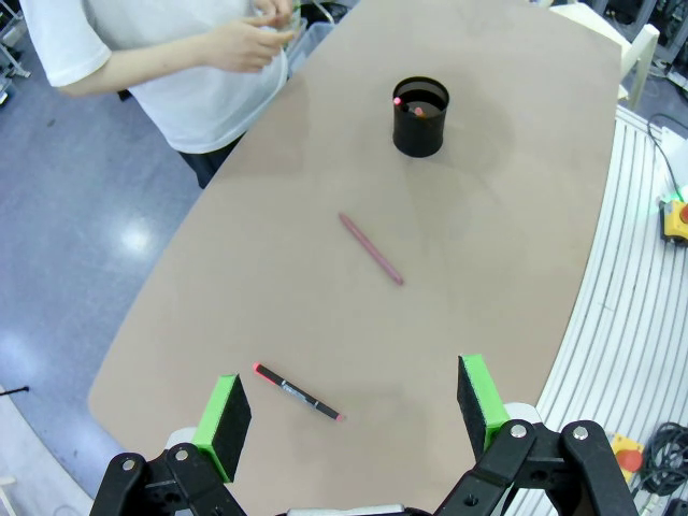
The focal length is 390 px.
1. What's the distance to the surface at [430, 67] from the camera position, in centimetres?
roughly 66 centimetres
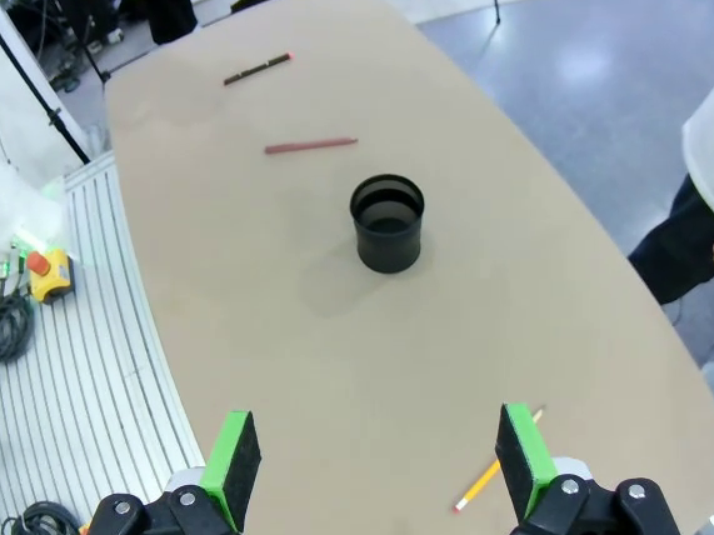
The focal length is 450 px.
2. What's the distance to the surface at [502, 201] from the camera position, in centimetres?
roughly 60 centimetres
